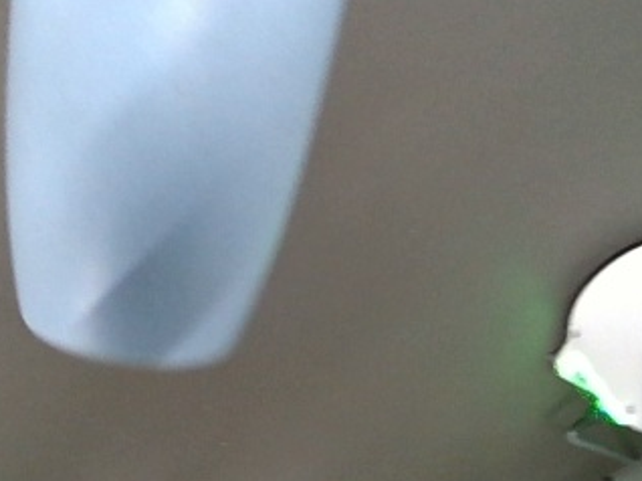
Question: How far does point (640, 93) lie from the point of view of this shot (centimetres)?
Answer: 57.4 centimetres

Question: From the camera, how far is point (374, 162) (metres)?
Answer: 0.562 metres

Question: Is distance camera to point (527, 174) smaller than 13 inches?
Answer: no

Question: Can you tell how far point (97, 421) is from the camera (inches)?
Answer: 25.7 inches

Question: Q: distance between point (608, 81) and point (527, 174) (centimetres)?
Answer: 8.2 centimetres

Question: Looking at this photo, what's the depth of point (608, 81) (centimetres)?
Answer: 56.3 centimetres

